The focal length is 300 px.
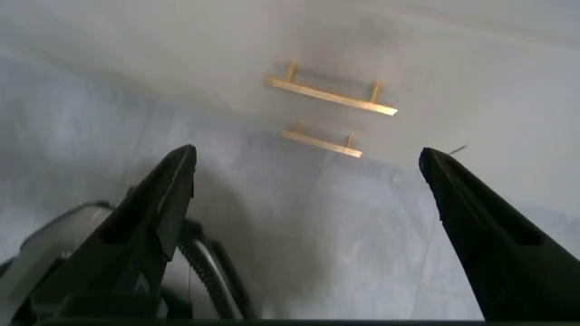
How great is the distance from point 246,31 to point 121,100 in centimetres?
63.0

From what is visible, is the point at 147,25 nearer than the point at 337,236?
Yes

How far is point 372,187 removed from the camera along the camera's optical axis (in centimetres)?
67.8

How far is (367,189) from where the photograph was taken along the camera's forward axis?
679 millimetres

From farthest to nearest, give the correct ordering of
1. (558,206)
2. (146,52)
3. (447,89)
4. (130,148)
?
(130,148), (558,206), (146,52), (447,89)

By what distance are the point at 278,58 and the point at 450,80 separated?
0.159m

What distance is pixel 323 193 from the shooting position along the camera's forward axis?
691 mm

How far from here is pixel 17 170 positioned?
2.551ft

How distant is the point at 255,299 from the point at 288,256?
0.131m

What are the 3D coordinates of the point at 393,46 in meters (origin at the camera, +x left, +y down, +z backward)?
(-0.083, -0.090, -0.232)

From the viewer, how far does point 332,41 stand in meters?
0.246

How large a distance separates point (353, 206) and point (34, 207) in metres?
0.802

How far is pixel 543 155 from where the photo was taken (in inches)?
14.08

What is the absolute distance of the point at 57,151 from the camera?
0.772 meters

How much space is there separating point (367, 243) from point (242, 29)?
0.555 meters

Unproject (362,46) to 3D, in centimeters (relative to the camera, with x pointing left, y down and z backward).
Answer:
(-6.1, -9.4, -24.3)

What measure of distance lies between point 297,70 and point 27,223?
84.0 cm

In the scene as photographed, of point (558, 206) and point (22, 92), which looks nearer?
point (558, 206)

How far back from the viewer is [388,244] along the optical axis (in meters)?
0.668

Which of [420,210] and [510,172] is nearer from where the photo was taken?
[510,172]

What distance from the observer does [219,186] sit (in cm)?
71.7

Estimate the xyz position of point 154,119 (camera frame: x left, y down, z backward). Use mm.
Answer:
(336, -106, -744)

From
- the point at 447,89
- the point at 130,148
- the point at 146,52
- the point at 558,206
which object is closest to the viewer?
the point at 447,89
